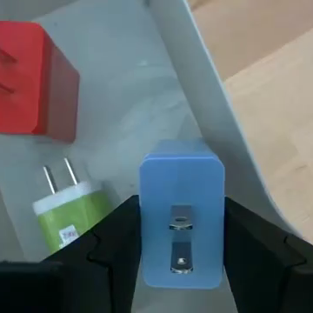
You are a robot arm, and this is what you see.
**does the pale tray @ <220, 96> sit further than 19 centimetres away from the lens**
Nope.

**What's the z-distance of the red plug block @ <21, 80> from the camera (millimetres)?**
111 millimetres.

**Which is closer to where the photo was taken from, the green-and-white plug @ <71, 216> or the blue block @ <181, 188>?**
The blue block.

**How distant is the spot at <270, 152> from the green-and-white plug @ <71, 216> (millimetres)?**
118 millimetres.

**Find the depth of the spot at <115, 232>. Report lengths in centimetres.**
7.3 centimetres.

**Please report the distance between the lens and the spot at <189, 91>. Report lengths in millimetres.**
155 millimetres.

